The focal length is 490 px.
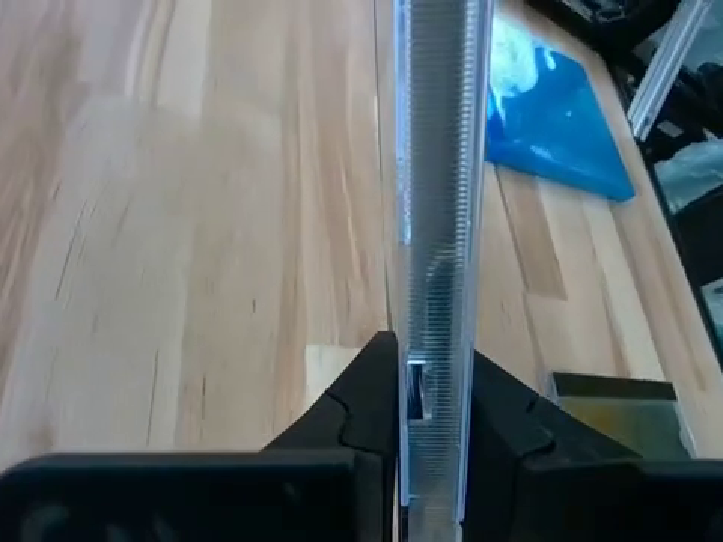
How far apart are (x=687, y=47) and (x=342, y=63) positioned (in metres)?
0.406

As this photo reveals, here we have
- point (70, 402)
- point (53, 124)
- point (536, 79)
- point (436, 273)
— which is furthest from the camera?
point (536, 79)

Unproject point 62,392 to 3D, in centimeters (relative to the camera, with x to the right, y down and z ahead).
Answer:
(-8.0, 3.2, 13.2)

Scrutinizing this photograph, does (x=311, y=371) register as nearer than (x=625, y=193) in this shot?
Yes

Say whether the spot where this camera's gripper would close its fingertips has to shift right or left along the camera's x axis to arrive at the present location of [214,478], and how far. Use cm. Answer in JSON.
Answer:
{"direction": "left", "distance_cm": 2.5}

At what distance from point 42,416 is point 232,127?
0.123m

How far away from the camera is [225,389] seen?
15.6 centimetres

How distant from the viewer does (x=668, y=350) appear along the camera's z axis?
0.326 meters

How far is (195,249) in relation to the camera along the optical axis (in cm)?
16.9

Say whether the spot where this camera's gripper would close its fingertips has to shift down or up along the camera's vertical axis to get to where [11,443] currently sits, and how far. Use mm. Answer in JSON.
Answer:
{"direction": "down", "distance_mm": 22}

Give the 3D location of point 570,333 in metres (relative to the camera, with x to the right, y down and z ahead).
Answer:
(0.118, 0.035, 0.270)

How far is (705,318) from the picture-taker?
38.1 cm

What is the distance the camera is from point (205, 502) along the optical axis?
35 millimetres

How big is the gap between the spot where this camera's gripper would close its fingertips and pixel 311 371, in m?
0.075

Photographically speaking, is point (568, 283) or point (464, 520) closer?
point (464, 520)

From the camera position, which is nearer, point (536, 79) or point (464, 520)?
point (464, 520)

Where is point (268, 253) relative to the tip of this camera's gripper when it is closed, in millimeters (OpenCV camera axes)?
(-49, -27, 76)

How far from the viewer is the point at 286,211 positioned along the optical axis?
0.196m

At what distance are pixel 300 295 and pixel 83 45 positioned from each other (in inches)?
4.63

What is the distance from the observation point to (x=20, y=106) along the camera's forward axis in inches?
6.17

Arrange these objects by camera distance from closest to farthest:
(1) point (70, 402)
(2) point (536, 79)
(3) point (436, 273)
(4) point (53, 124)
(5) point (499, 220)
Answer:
(3) point (436, 273) < (1) point (70, 402) < (4) point (53, 124) < (5) point (499, 220) < (2) point (536, 79)

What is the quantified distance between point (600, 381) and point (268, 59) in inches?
9.25

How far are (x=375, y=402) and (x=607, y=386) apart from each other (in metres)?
0.233

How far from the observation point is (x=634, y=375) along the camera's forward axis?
28.9 centimetres

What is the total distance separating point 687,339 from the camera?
350 millimetres

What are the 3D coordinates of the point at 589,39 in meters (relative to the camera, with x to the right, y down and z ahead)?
(0.225, -0.228, 0.471)

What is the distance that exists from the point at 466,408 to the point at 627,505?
31mm
